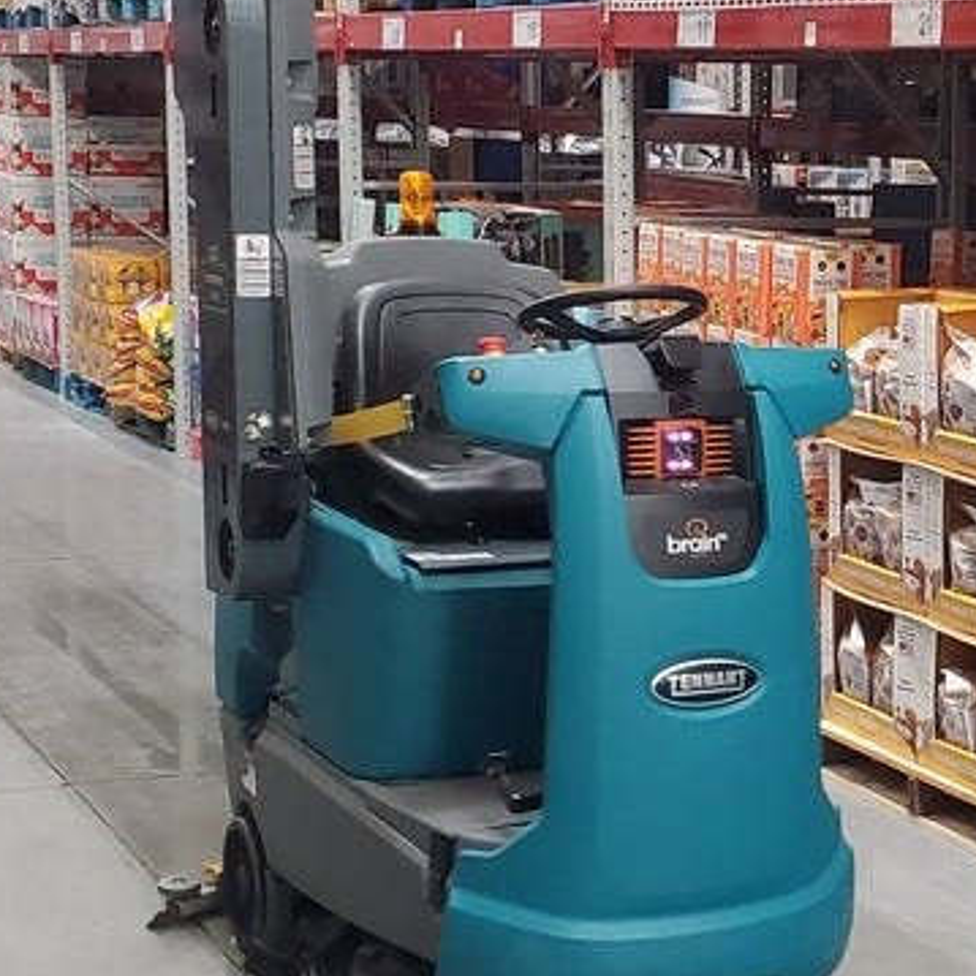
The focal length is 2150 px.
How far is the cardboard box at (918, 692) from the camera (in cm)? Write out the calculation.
Edge pixels: (914, 621), (914, 751)
Physical size ≈ 31.2 cm
Size in pixels = 751 − 621 = 130 px
Depth = focal length × physical size / size in pixels = 2150 × 31.2 / 130 = 516.0 cm
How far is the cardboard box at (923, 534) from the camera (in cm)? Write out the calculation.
Edge pixels: (922, 468), (921, 602)
Physical size ≈ 31.8 cm
Size in pixels = √((922 − 921)² + (602 − 468)²) = 134 px
Depth = focal length × physical size / size in pixels = 2150 × 31.8 / 134 = 510.2 cm
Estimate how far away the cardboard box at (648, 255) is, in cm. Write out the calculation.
Edge pixels: (650, 220), (650, 284)
Physical size ≈ 18.4 cm
Size in pixels = 284 − 220 = 64 px
Depth = focal length × physical size / size in pixels = 2150 × 18.4 / 64 = 618.1 cm
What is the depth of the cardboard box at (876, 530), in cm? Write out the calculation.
Edge pixels: (834, 452), (915, 591)
Physical size ≈ 40.0 cm
Size in pixels = √((915 − 834)² + (591 − 452)²) = 161 px
Depth = focal length × physical size / size in pixels = 2150 × 40.0 / 161 = 534.2 cm
